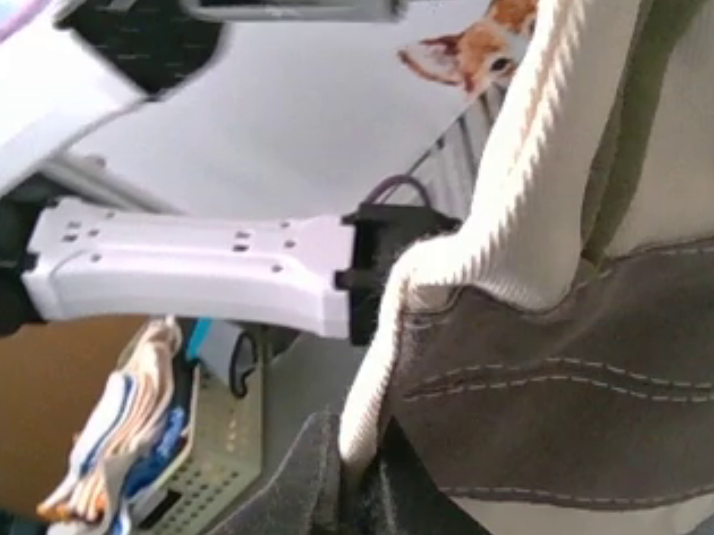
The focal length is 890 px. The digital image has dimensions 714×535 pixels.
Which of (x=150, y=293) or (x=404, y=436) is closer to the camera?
(x=404, y=436)

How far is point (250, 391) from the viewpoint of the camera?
881 millimetres

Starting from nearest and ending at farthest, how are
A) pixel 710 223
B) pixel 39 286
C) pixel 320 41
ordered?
1. pixel 710 223
2. pixel 39 286
3. pixel 320 41

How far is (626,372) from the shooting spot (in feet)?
0.522

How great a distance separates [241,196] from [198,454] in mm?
256

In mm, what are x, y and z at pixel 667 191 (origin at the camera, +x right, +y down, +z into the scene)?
(49, -12, 141)

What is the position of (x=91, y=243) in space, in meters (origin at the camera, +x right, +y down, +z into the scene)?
(-0.158, -0.014, 0.535)

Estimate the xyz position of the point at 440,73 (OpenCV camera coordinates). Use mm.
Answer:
(77, -176, 821)

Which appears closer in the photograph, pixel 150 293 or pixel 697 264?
pixel 697 264

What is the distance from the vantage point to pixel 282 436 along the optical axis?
2.760 ft

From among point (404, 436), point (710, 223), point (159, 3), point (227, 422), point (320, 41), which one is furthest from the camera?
point (227, 422)

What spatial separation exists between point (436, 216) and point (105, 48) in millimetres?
232

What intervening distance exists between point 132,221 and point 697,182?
0.448 metres

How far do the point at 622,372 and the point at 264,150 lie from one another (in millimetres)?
725

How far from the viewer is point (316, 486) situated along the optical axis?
0.340 feet

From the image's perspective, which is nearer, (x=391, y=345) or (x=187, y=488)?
(x=391, y=345)

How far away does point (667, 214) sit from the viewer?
0.143 m

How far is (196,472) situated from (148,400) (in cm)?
8.5

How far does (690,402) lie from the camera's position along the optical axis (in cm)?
16.5

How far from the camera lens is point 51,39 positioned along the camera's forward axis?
0.393m

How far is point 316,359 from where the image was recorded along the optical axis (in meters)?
0.855

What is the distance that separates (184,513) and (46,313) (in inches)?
14.41

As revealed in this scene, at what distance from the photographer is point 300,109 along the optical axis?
834mm
